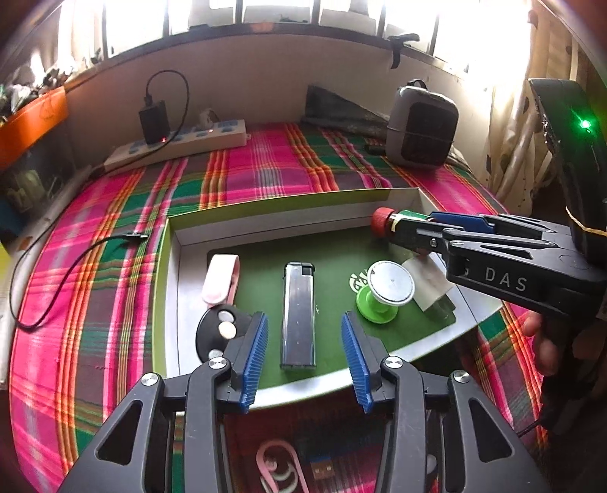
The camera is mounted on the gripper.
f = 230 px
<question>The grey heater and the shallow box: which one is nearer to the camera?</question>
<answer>shallow box</answer>
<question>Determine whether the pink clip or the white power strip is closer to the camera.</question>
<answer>pink clip</answer>
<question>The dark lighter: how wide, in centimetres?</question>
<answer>2.0</answer>
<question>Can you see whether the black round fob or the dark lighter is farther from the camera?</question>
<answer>dark lighter</answer>
